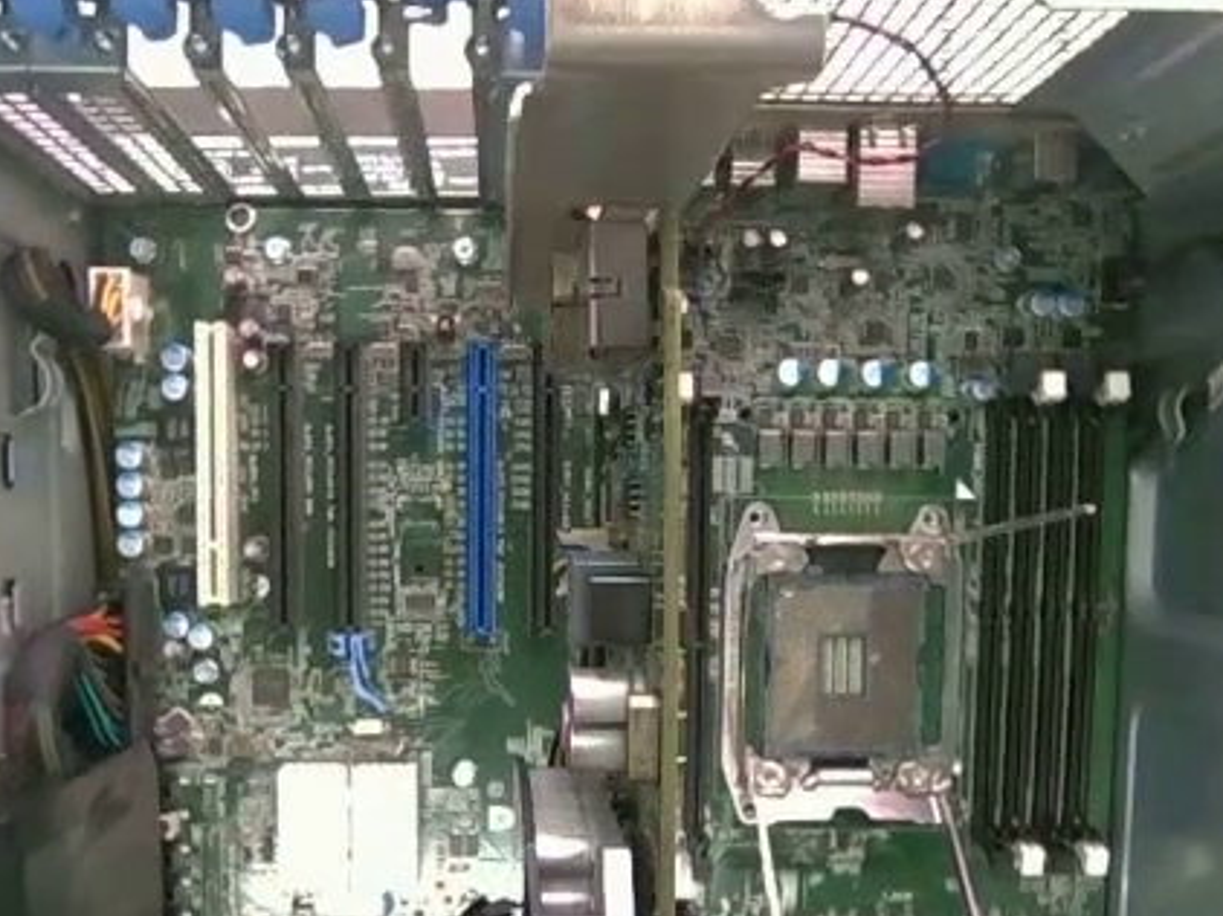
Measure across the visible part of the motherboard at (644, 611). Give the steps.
Actual size ≈ 30.2 cm
Opposite edges: (163, 619), (1114, 604)
Apparent size = √((1114 − 163)² + (619 − 604)²) = 951 px
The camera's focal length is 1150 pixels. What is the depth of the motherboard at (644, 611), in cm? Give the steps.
Distance from the camera = focal length × actual size / apparent size = 1150 × 30.2 / 951 = 36.5 cm
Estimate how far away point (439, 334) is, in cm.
35.3
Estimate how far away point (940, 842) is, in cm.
36.8
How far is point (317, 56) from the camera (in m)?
0.247
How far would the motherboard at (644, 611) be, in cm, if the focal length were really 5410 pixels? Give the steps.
Distance from the camera = focal length × actual size / apparent size = 5410 × 30.2 / 951 = 171.8 cm
